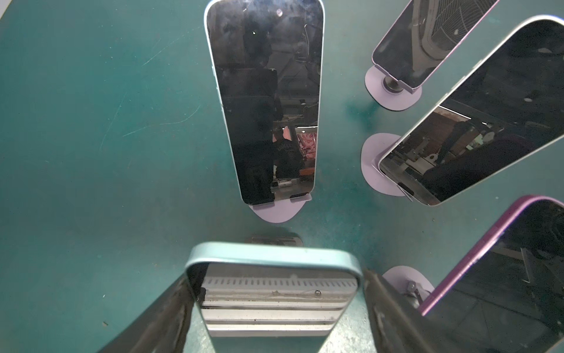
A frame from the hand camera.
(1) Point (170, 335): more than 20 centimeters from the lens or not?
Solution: No.
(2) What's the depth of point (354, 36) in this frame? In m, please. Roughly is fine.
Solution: 0.33 meters.
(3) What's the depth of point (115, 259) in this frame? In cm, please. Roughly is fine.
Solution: 22 centimeters.
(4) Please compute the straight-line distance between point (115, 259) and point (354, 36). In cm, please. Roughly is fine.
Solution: 45 centimeters.
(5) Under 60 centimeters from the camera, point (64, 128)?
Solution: Yes.
